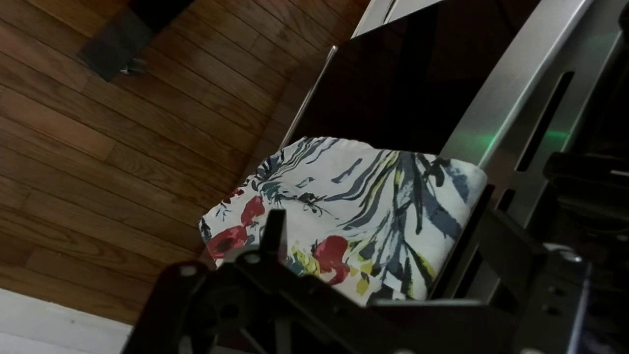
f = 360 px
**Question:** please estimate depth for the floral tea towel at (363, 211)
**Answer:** 11.4 inches

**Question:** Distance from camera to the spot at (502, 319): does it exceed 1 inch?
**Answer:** Yes

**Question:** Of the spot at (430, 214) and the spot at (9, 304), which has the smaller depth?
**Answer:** The spot at (430, 214)

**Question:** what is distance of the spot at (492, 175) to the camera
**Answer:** 10.7 inches

